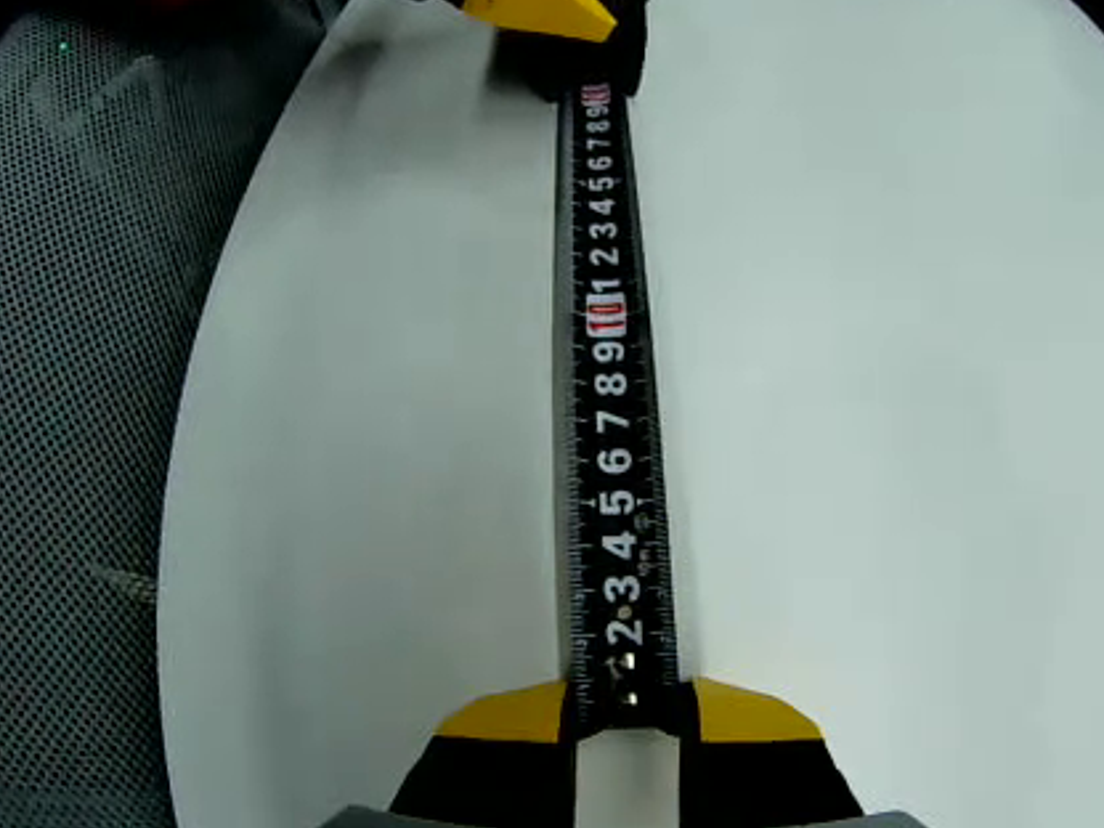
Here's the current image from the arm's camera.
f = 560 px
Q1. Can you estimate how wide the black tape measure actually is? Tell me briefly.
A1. Around 0.020 m, I'd say.

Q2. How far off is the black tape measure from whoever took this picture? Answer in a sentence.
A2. I'd say 0.112 m.

